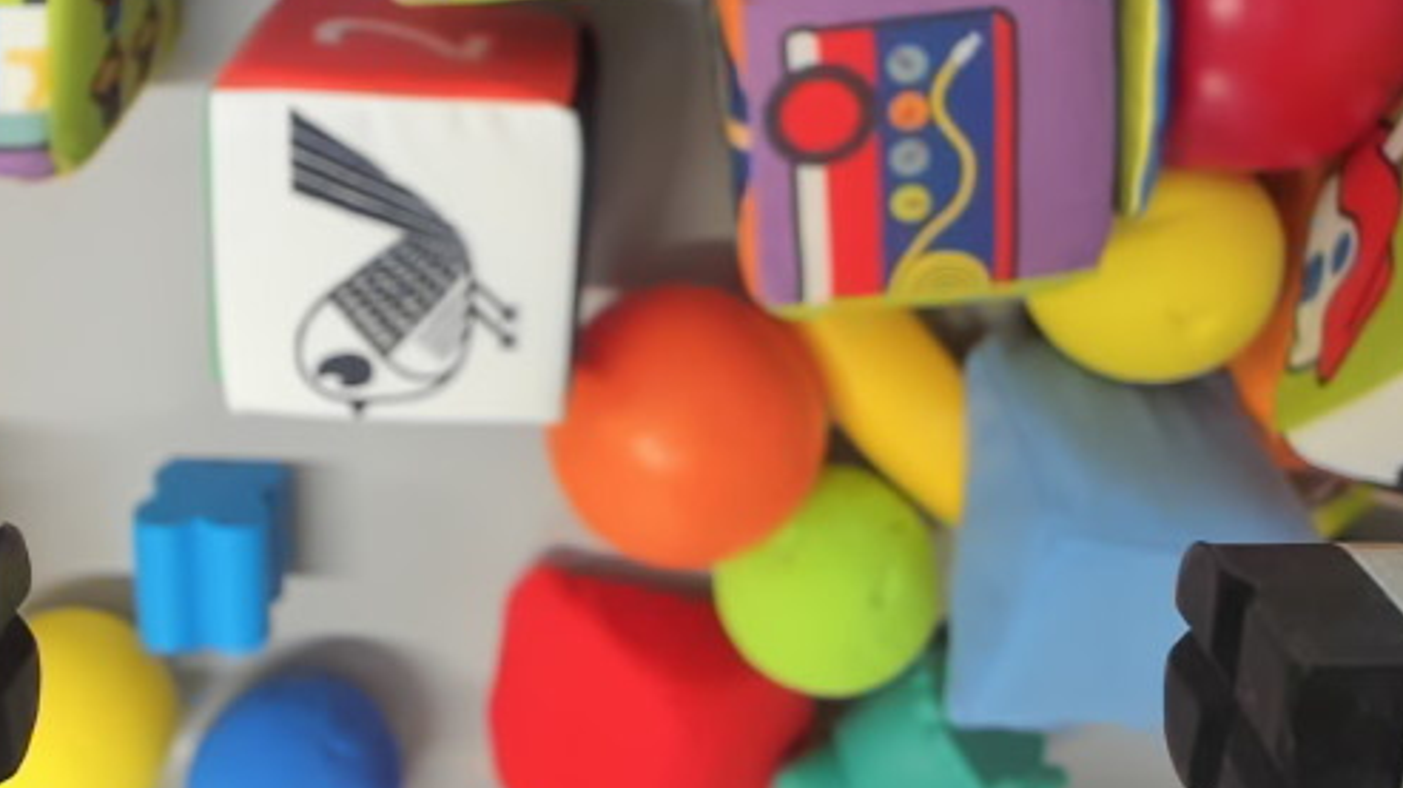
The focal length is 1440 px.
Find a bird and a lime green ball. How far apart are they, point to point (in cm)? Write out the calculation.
Bird: pixel (396, 217), depth ≈ 30.8 cm
Lime green ball: pixel (829, 581), depth ≈ 37.3 cm
Difference across the image ≈ 13.9 cm
Depth difference = 37.3 − 30.8 = 6.5 cm
Straight-line distance = √(difference across the image² + depth difference²) = √(13.9² + 6.5²) = 15.3 cm
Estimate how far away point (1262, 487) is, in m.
0.34
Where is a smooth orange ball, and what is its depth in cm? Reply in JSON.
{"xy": [687, 425], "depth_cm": 34.4}
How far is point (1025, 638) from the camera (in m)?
0.33
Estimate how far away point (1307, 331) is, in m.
0.34
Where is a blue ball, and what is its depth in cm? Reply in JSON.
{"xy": [291, 772], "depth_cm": 40.4}
